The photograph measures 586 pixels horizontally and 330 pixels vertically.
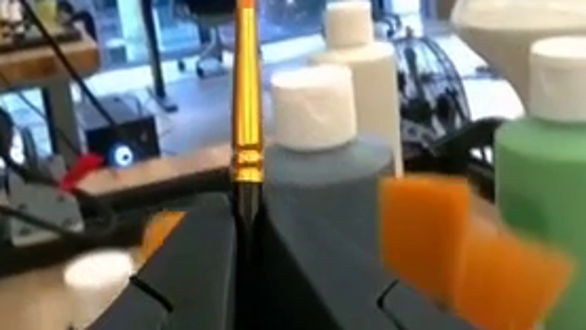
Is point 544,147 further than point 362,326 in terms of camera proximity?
Yes

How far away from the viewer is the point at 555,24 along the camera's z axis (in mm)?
273

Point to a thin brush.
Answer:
(242, 75)

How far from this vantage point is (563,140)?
0.22 m

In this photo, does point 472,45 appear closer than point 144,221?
Yes

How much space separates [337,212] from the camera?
0.715 feet

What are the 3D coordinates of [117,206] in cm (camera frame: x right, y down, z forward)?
(-13.8, 3.2, 53.1)

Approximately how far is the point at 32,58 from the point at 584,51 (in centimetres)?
133.2

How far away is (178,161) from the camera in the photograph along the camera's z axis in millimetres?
636

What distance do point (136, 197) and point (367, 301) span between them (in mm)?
481

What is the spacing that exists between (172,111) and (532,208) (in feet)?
12.34

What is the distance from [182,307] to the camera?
0.07 metres

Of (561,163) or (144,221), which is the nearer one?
(561,163)

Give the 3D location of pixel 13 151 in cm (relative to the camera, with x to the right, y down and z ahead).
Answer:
(-19.8, -0.9, 46.7)

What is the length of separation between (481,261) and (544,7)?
0.21 m

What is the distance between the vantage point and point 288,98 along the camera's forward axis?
0.729 ft

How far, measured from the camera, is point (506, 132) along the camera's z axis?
0.780ft

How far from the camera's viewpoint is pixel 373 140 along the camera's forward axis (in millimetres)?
235
